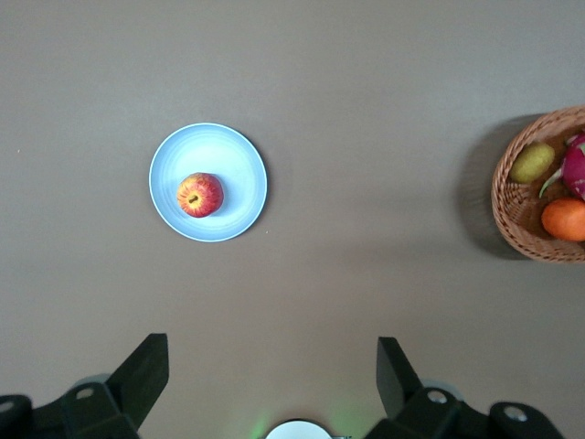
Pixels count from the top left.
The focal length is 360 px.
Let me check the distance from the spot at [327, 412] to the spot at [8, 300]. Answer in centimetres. 65.4 centimetres
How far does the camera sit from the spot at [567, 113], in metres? 0.524 metres
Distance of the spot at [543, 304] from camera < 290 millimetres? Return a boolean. false
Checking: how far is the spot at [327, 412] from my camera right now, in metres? 0.704 metres
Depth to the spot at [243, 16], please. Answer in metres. 0.566 metres
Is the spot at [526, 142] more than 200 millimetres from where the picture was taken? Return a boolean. true
